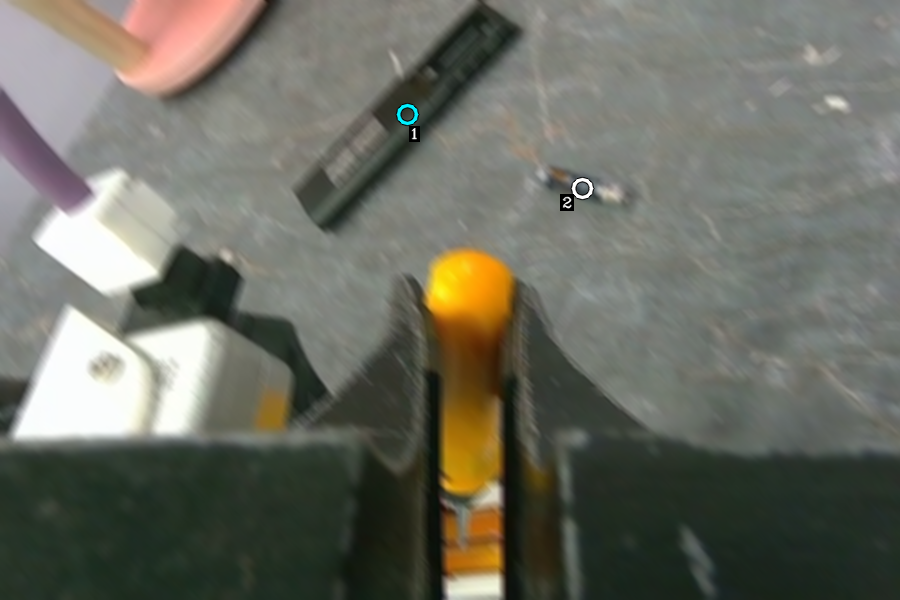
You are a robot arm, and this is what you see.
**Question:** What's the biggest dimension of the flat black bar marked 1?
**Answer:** Around 147 mm

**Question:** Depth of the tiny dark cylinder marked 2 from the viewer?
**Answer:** Around 298 mm

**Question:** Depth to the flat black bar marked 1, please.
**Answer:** Around 372 mm

